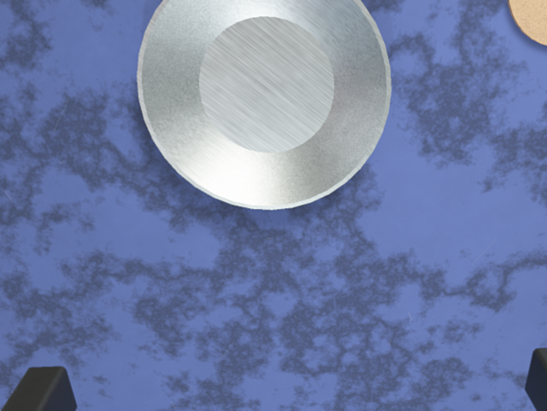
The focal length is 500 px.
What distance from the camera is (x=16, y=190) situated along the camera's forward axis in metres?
0.400

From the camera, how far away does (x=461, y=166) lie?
36.8 cm

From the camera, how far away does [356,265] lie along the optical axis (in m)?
0.409

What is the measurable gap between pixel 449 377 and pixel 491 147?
0.221 metres

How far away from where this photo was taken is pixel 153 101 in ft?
1.122

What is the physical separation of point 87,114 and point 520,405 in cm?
46.0

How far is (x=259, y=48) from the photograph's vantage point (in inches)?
13.35

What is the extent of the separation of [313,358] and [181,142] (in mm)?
230

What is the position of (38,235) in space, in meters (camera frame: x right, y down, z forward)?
(-0.190, 0.024, 0.416)

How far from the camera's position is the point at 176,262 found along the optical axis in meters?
0.418

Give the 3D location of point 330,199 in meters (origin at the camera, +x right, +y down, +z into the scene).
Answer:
(0.045, -0.004, 0.386)

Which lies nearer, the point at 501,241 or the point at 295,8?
the point at 295,8

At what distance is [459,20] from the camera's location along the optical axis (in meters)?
0.326

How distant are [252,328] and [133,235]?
130 millimetres

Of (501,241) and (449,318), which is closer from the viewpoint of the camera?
(501,241)

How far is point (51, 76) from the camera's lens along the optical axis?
361 mm
